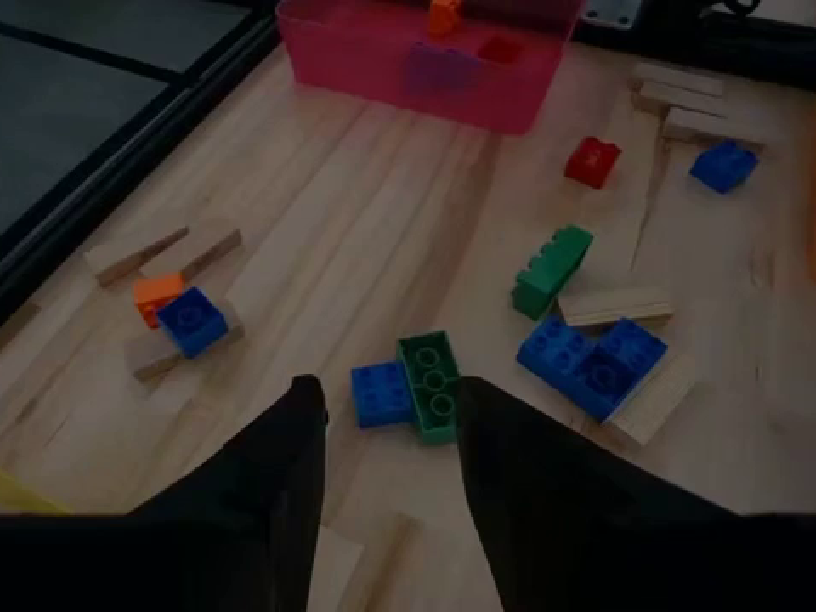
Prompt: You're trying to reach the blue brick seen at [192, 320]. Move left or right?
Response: left

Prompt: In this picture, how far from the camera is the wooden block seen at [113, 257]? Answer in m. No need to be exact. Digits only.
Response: 0.40

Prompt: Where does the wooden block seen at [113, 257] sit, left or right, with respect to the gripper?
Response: left

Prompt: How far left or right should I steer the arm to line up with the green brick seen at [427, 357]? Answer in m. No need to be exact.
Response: 0.04 right

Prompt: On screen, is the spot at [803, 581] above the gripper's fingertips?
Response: no

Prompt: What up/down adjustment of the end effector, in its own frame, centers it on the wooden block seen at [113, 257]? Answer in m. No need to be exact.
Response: 0.05 down

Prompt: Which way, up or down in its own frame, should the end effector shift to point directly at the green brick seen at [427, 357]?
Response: down

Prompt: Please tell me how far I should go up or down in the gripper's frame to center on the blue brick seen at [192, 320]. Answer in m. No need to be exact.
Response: 0.07 down

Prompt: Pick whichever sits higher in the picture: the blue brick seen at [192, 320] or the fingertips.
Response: the blue brick seen at [192, 320]

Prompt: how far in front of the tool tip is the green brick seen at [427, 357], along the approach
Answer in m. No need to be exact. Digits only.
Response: 0.21

